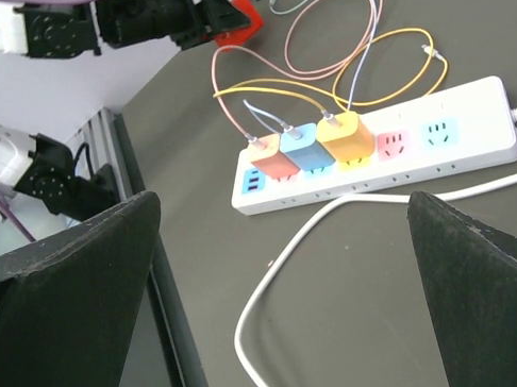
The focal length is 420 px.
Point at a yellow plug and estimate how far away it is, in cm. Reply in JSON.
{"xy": [347, 140], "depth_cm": 38.6}
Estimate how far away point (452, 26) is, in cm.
47.3
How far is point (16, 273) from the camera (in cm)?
7.6
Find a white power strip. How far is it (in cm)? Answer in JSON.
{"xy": [379, 153], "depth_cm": 40.1}
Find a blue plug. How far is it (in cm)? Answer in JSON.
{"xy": [304, 151], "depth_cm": 40.9}
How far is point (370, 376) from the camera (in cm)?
33.0
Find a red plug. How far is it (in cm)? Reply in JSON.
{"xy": [252, 21], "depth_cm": 65.8}
